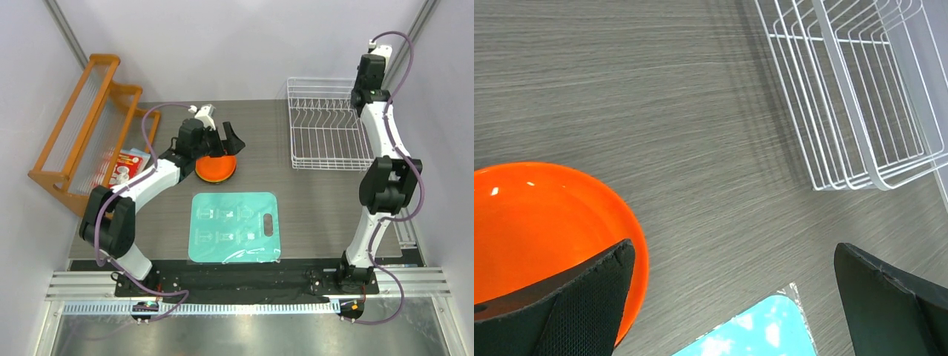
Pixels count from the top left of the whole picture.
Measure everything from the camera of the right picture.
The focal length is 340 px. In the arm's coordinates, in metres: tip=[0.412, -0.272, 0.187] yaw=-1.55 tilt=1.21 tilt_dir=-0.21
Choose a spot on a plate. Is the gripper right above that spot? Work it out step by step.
Plate: at (540, 230)
Spot straight below the gripper: (648, 269)
Offset right in the picture ≈ -0.076 m
Offset up in the picture ≈ 0.027 m
Picture right, in the arm's axes = (cos(yaw), sin(yaw)) = (cos(-1.55), sin(-1.55)) = (0.021, -1.000)
Picture up, in the arm's axes = (-sin(yaw), cos(yaw)) = (1.000, 0.021)
Move = offset right * picture right + offset up * picture up = -0.076 * (0.021, -1.000) + 0.027 * (1.000, 0.021) = (0.025, 0.077) m
Goal = tip + move = (0.412, -0.272) + (0.025, 0.077) = (0.437, -0.195) m
Distance to move = sqrt(0.025^2 + 0.077^2) = 0.081 m
Lined up (within 0.02 m)? 0.081 >= 0.02, so no
